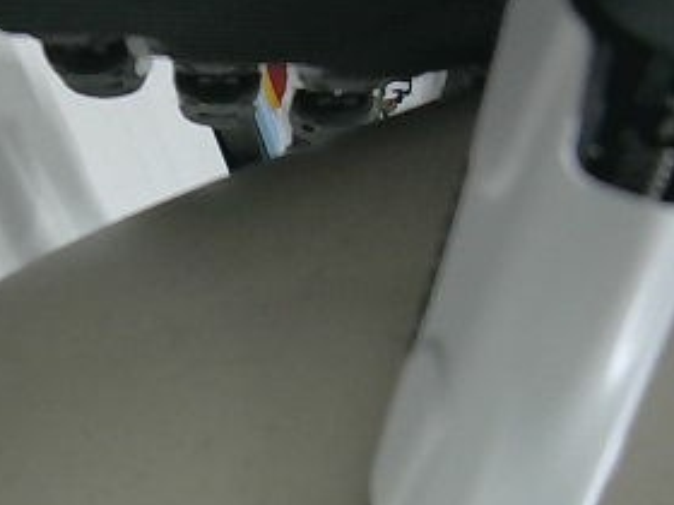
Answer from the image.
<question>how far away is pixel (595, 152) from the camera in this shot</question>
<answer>3.2 in</answer>
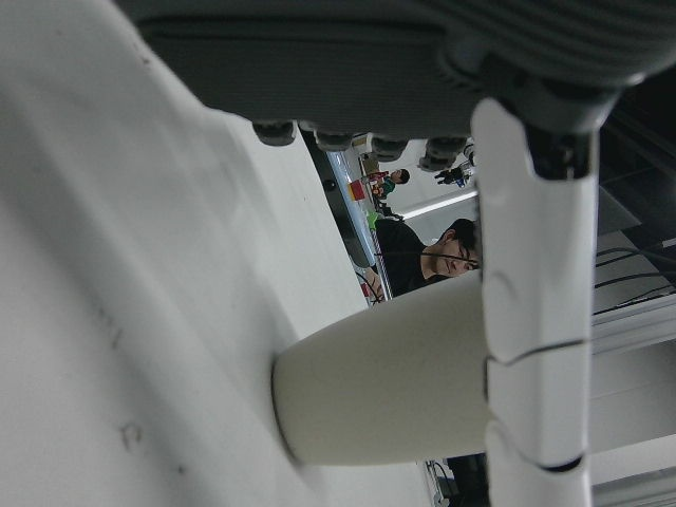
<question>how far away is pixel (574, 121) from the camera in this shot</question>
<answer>2.8 in</answer>
